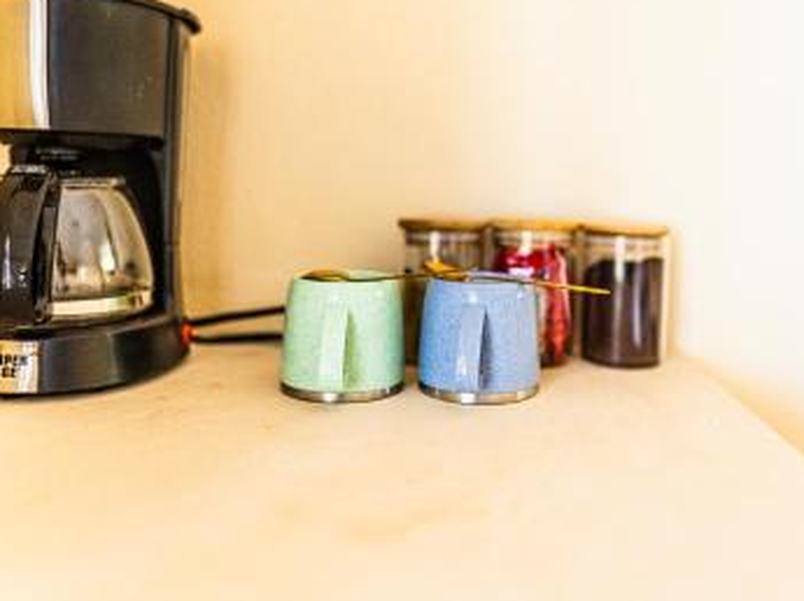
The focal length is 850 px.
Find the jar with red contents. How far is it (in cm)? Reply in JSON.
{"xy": [541, 264], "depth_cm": 66.6}
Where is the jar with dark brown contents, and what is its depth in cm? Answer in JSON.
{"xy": [434, 248], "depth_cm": 67.9}
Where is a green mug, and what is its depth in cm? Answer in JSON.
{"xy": [343, 341], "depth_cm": 55.9}
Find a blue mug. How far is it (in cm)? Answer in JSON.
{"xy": [478, 343], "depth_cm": 56.7}
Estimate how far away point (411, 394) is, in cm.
59.1
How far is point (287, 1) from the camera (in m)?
0.739
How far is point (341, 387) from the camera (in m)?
0.563
